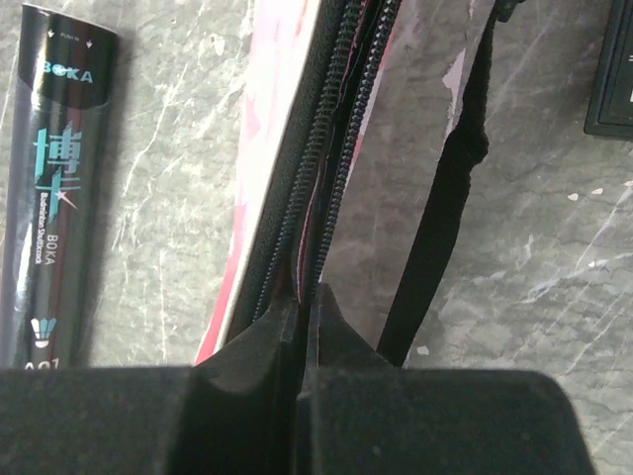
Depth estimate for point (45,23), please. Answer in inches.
The depth is 12.6 in.

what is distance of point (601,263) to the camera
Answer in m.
0.213 m, roughly.

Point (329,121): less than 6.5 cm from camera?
no

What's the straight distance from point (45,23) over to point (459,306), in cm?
About 35.7 cm, straight-line.

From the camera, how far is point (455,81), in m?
0.239 m from the camera.

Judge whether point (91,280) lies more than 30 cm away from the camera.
yes

